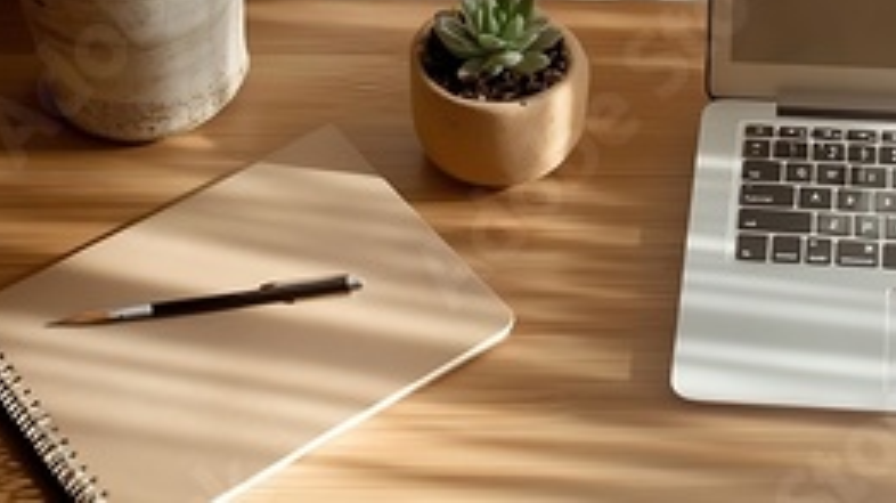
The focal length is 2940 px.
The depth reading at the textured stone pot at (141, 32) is 1.54 meters.
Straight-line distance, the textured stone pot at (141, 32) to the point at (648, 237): 0.29 meters.
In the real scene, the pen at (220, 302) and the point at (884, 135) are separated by 0.36 meters, point to point.
